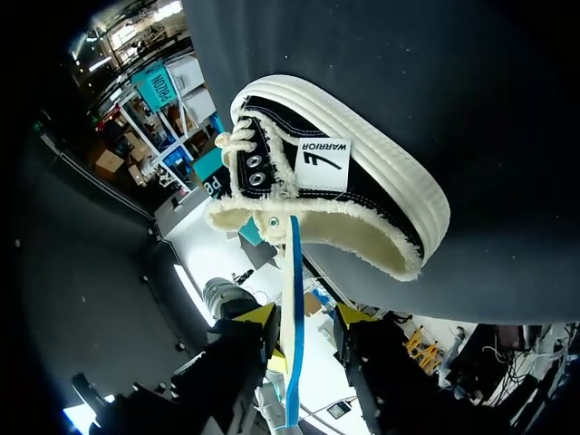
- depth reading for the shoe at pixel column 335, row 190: 4.5 in.
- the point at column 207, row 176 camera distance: 17.1 in.
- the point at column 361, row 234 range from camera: 5.8 in.
